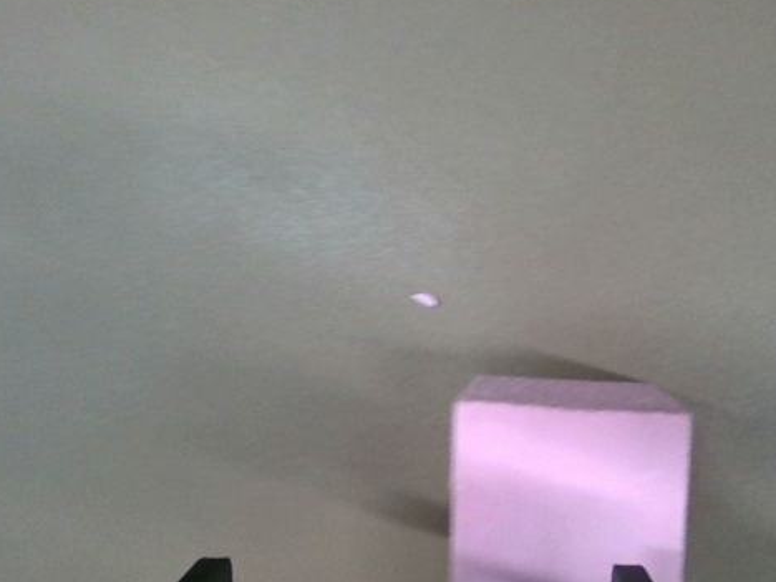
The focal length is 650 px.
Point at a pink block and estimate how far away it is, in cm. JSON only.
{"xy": [569, 470], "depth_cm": 16.3}
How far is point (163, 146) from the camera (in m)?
0.233
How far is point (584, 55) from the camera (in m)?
0.210
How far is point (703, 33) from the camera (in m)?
0.204
